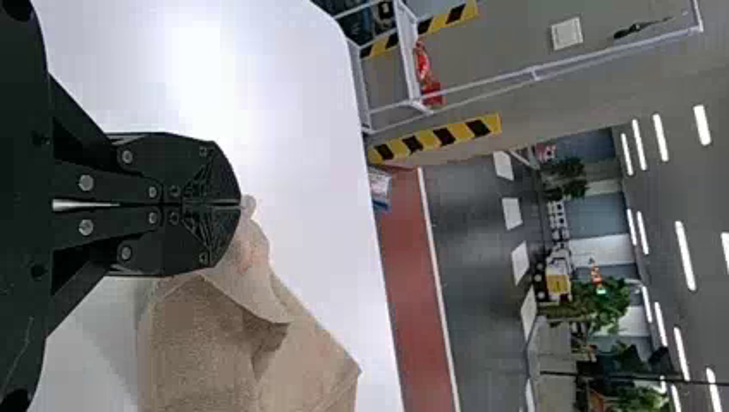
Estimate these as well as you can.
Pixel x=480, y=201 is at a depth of 4.964 m.
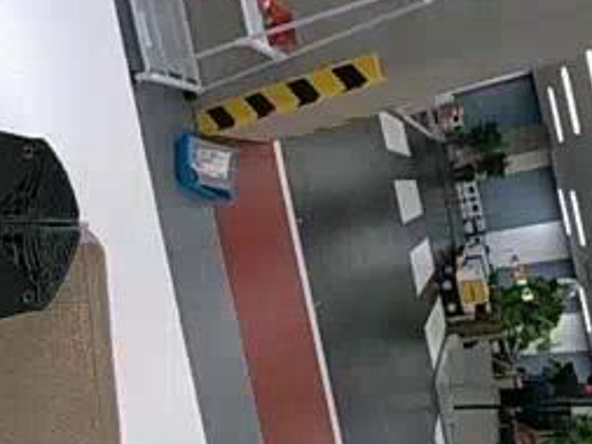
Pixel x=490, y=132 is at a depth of 13.847 m.
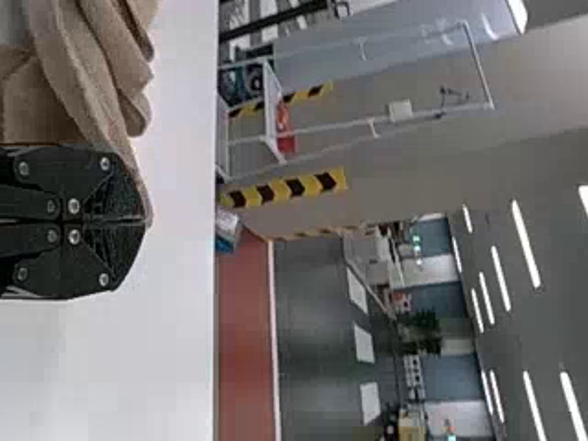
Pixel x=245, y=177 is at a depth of 2.471 m.
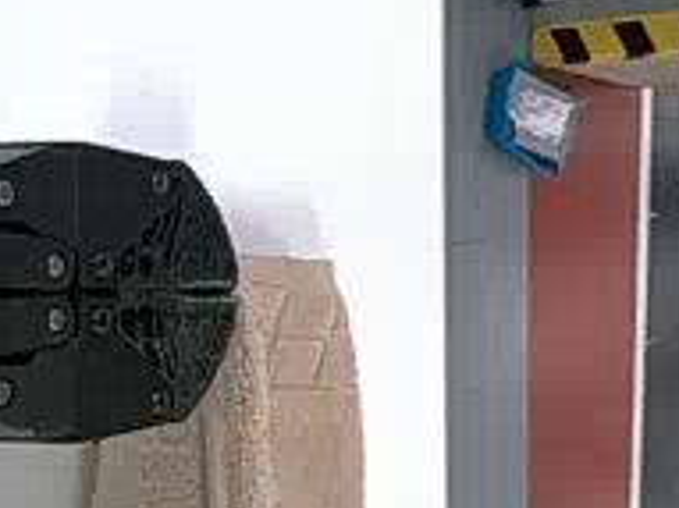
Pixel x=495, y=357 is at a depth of 2.083 m.
